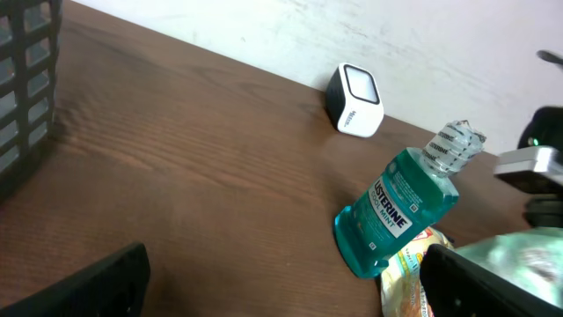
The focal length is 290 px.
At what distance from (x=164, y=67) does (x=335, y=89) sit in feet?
1.006

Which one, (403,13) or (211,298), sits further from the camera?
(403,13)

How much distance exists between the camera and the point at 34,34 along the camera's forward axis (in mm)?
166

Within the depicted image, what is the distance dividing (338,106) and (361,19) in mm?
180

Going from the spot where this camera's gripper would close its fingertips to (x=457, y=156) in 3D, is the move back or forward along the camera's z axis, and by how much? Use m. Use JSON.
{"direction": "forward", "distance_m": 0.124}

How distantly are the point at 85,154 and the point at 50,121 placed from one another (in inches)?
2.23

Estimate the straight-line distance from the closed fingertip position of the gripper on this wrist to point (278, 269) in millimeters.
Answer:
190

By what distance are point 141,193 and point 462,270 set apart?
269mm

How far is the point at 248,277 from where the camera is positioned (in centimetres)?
25.3

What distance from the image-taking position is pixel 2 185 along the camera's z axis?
0.682 ft

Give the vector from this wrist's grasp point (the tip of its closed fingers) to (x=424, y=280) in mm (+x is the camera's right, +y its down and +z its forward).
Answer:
(48, 6, -1)

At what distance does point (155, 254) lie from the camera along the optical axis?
236 millimetres

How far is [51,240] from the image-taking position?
0.213 meters

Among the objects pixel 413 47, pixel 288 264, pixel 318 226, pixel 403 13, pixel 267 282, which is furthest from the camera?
pixel 413 47

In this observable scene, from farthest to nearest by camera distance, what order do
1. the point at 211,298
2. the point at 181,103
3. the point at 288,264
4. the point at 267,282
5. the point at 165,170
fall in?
the point at 181,103 → the point at 165,170 → the point at 288,264 → the point at 267,282 → the point at 211,298

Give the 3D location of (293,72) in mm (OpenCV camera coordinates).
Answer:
(20, -184, 605)

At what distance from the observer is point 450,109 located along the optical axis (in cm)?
69.7

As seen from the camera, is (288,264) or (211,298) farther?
(288,264)

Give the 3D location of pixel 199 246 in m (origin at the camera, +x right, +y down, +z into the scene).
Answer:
(-0.076, 0.078, 0.256)

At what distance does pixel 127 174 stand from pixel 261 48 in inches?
15.24

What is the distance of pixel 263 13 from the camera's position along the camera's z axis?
0.527 meters

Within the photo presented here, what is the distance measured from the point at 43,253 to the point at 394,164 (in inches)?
11.45

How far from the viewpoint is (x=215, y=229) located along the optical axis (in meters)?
0.276

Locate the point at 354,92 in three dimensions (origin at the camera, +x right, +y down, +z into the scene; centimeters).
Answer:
(12.7, -12.1, 51.1)

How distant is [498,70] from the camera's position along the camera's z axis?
638mm

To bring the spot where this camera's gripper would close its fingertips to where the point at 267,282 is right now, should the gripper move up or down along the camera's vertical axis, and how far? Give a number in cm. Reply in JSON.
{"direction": "down", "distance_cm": 7.7}

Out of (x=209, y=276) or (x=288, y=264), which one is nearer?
(x=209, y=276)
